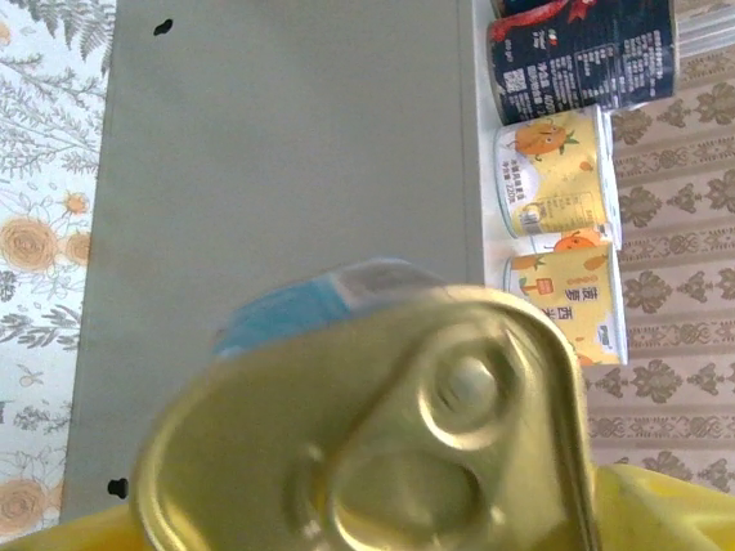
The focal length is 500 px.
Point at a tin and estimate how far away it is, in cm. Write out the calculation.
Position in the image: (568, 54)
Endpoints: (490, 68), (675, 41)
Apparent size = sqrt((675 - 490)^2 + (68 - 41)^2) = 187 px
True size ≈ 10.5 cm
Distance = focal length * true size / apparent size = 500 * 10.5 / 187 = 28.1 cm
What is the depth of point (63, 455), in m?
0.392
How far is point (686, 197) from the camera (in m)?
0.786
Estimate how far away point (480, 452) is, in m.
0.079
